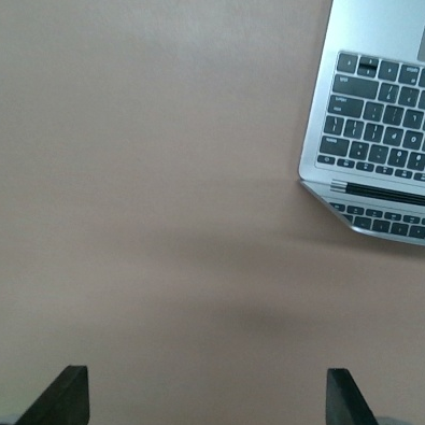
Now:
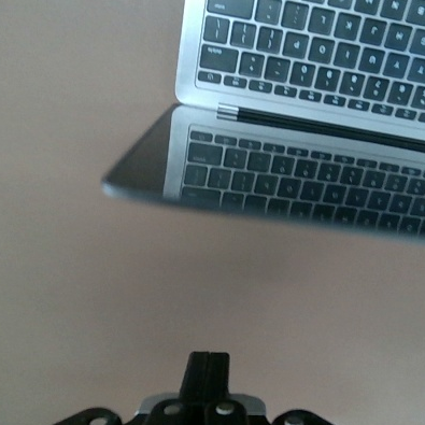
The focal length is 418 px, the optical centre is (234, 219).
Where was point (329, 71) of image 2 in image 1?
[419, 155]
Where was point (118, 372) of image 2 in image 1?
[224, 413]
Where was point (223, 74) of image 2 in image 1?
[336, 157]
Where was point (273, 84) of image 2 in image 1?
[375, 165]
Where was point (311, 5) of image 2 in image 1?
[405, 108]
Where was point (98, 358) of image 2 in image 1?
[208, 399]
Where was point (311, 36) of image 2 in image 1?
[405, 129]
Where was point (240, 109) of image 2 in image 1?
[348, 183]
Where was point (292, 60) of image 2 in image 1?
[390, 147]
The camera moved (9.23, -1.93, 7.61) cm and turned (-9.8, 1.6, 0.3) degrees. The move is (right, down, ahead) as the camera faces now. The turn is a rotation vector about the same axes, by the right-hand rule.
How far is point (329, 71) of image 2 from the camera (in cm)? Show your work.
Same point in image 1: (419, 155)
Lens distortion: small
Without the rotation = (419, 155) rotated by (9.8, -1.6, -0.3) degrees = (412, 79)
Parallax in x = 412 − 329 = 83 px
Pixels from centre = 412 − 234 = 178 px
Depth = (focal length × move right − pixels from centre × move ahead) ÷ parallax = (418 × 9.23 − 178 × 7.61) ÷ 83 = (3858.14 − 1354.58) ÷ 83 = 2503.56 ÷ 83 = 30.2 cm
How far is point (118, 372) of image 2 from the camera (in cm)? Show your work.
Same point in image 1: (224, 413)
Lens distortion: small
Without the rotation = (224, 413) rotated by (9.8, -1.6, -0.3) degrees = (214, 332)
Parallax in x = 214 − 118 = 96 px
Pixels from centre = 214 − 234 = -20 px
Depth = (focal length × move right − pixels from centre × move ahead) ÷ parallax = (418 × 9.23 − (-20) × 7.61) ÷ 96 = (3858.14 − (-152.2)) ÷ 96 = 4010.34 ÷ 96 = 41.8 cm
